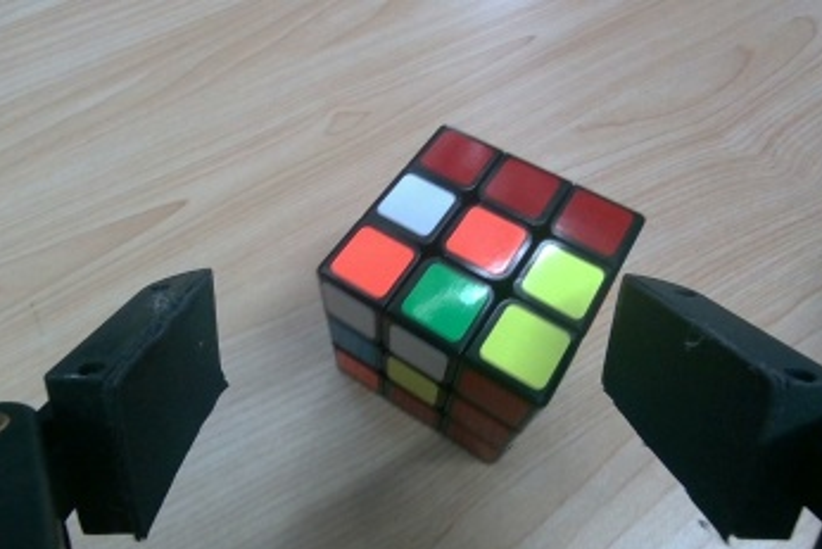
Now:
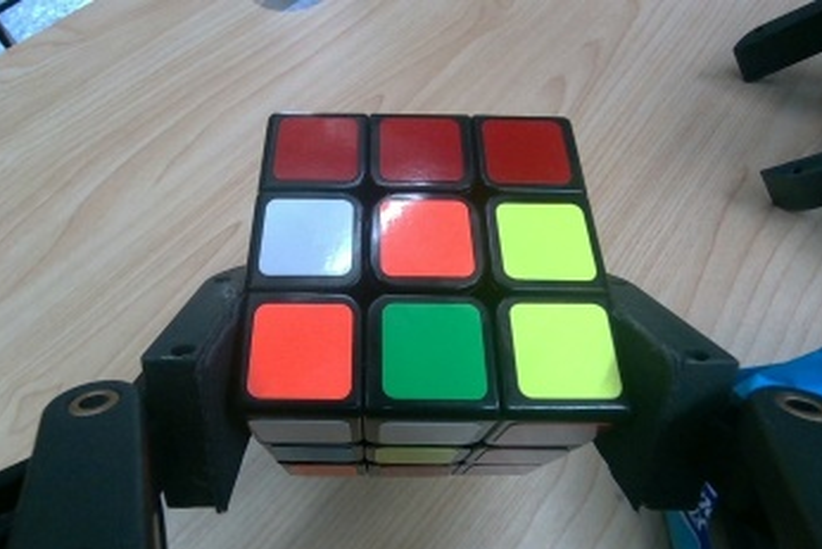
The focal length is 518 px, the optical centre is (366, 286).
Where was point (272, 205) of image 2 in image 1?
moved
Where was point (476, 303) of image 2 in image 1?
moved
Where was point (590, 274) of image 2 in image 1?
moved
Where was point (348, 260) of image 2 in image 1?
moved
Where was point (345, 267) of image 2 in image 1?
moved
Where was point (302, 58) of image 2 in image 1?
out of view
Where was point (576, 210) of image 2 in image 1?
moved
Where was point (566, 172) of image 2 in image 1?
moved
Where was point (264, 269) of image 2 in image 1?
moved
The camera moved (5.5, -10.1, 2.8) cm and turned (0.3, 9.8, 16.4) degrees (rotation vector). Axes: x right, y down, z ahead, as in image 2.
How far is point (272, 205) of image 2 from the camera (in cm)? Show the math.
Match in image 1: it moved, so can't triangulate
Estimated depth ~ 9.1 cm
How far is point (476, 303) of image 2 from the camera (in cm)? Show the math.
Match in image 1: it moved, so can't triangulate
Estimated depth ~ 8.3 cm
